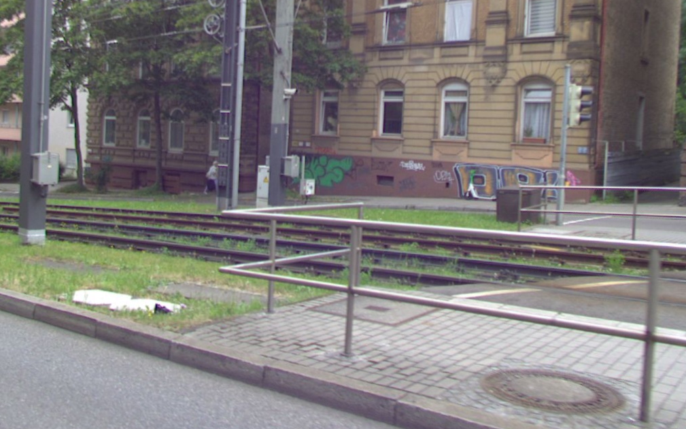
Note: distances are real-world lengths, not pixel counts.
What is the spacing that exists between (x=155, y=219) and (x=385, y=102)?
501 inches

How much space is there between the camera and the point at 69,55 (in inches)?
1241

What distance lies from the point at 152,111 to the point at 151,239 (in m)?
22.9

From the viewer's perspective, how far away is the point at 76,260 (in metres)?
9.80

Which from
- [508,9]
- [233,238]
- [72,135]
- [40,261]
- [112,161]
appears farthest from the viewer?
[72,135]

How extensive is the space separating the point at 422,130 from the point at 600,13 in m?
7.14

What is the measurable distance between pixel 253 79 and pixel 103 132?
17592mm

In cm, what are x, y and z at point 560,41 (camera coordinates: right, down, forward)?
(715, -558, 2289)

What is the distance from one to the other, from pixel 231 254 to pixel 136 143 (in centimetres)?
2669

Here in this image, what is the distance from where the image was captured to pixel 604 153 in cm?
2443

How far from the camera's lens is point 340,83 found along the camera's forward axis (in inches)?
975

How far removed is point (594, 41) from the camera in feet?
73.8

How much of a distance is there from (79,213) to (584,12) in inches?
669

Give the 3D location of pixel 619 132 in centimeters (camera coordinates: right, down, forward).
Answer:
(1000, -295, 2582)

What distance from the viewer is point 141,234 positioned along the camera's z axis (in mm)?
13259

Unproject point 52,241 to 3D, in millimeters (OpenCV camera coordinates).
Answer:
(-5386, 501, 12198)

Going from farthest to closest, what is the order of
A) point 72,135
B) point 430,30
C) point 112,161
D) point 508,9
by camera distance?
point 72,135
point 112,161
point 430,30
point 508,9

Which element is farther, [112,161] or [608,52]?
[112,161]

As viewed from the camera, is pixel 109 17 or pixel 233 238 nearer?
pixel 233 238

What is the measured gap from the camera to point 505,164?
2431cm

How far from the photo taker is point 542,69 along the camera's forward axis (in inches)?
919

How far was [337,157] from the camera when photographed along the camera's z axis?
92.3ft

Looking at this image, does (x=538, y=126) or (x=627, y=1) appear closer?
(x=538, y=126)
